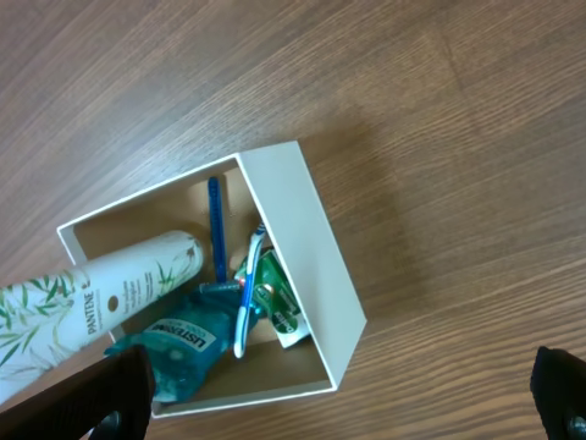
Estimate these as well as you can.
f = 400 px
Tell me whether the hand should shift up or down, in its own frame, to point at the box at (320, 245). down
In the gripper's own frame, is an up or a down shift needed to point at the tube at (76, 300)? down
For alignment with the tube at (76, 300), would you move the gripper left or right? left
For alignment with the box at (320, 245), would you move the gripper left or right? left
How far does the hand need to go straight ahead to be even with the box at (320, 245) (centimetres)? 22.6
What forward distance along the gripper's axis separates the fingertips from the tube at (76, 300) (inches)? 5.7
